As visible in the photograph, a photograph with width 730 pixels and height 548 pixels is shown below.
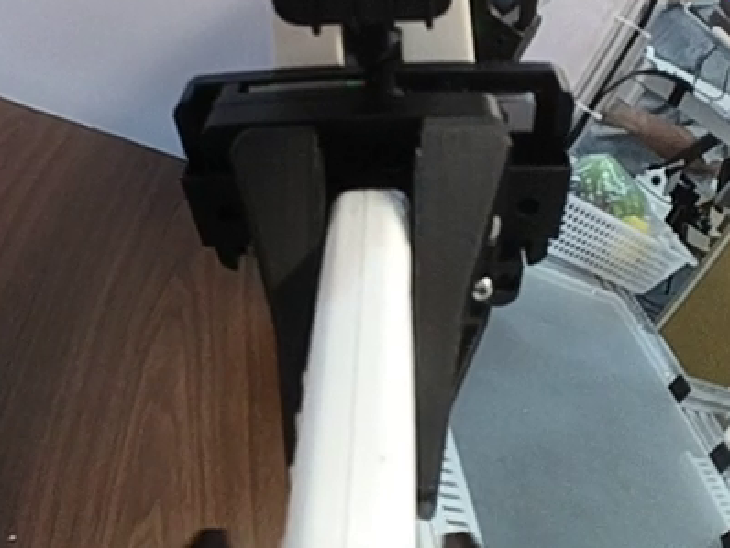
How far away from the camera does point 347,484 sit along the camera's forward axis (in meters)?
0.076

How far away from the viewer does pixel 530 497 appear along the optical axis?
44.0 centimetres

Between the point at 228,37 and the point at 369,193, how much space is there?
516 millimetres

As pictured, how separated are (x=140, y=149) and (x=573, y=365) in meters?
0.505

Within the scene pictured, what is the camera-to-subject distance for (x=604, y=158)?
2.897 ft

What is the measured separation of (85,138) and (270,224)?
1.657ft

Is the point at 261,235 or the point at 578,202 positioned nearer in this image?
the point at 261,235

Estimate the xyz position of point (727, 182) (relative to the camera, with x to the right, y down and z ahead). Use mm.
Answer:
(1904, -454, 2839)

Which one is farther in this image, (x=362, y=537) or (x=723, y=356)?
(x=723, y=356)

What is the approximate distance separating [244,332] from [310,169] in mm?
333

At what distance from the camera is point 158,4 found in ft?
1.785

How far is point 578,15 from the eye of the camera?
0.621m

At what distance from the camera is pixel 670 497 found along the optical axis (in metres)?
0.519

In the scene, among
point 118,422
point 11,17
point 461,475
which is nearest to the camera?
point 118,422

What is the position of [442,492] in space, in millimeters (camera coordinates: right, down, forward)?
(54, 150, 405)

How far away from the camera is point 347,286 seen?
0.347 feet

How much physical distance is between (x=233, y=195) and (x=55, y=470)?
22.2 cm

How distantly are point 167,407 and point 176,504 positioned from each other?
6.9 cm

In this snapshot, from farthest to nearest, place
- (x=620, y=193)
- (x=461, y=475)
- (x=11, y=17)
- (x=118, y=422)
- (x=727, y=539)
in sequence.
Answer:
(x=620, y=193)
(x=11, y=17)
(x=727, y=539)
(x=461, y=475)
(x=118, y=422)

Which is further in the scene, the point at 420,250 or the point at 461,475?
the point at 461,475

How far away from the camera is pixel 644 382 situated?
68.3 centimetres

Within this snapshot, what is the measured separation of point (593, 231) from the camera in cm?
82.0

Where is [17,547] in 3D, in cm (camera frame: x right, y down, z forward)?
(-16.2, 13.3, 24.2)
